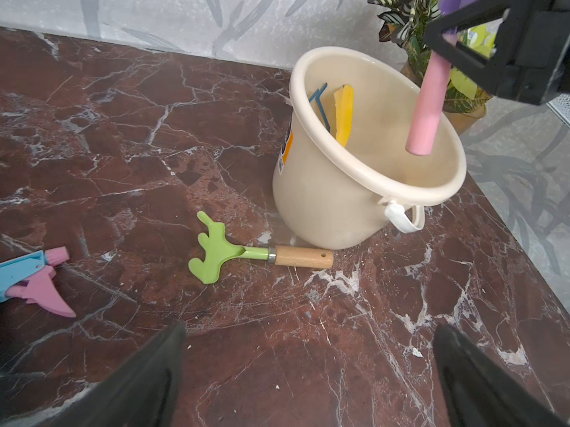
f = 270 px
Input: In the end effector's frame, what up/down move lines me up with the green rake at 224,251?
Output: down: 12.1 cm
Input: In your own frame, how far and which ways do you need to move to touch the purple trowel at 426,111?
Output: right: 11.4 cm, up: 3.4 cm, forward: 19.4 cm
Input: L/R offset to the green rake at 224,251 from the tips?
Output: left: 9.8 cm
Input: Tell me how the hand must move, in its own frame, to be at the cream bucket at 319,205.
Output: right: 1.4 cm, down: 6.6 cm, forward: 19.8 cm
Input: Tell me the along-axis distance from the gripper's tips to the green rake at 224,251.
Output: 19.1 cm
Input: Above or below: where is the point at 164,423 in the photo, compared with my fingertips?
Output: below
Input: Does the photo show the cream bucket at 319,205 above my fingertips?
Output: yes
